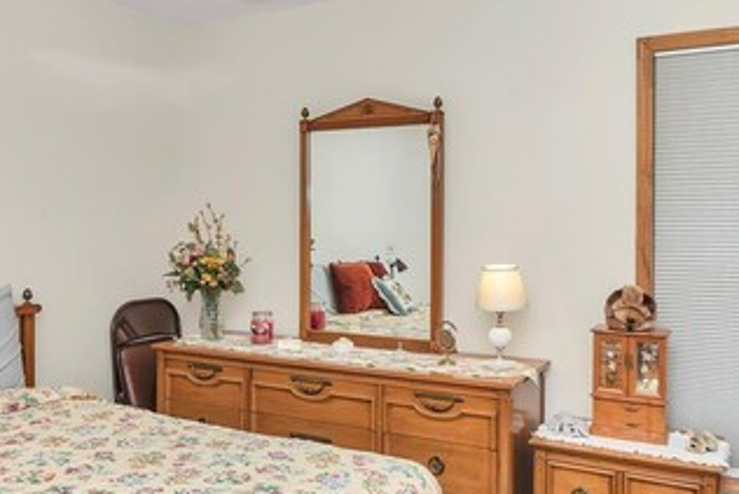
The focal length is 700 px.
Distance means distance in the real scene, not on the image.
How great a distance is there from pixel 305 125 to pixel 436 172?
80 centimetres

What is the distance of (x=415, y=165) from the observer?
3.41m

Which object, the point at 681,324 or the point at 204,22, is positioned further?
the point at 204,22

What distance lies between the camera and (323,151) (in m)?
3.67

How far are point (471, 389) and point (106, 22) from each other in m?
2.63

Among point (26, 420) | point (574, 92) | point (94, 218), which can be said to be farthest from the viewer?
point (94, 218)

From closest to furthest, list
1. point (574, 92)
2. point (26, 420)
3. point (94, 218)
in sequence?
point (26, 420), point (574, 92), point (94, 218)

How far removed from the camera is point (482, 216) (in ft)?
10.7

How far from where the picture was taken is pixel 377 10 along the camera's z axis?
137 inches

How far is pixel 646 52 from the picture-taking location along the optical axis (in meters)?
2.88

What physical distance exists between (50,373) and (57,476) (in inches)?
61.5

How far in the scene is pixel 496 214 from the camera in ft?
10.6

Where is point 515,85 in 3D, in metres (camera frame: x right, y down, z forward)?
(0.67, -0.74, 3.17)

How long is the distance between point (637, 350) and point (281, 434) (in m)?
1.59

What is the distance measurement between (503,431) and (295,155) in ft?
6.06

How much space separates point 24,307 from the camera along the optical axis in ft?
10.6

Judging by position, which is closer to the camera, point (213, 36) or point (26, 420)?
point (26, 420)

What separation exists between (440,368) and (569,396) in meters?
0.61

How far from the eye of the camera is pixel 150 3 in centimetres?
372

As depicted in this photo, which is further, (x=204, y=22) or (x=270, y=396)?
(x=204, y=22)

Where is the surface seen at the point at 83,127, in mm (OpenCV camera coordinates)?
(-1436, -606, 3592)

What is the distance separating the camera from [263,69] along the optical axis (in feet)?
12.7

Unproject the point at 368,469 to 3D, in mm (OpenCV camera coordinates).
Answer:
(1, 635, 2054)
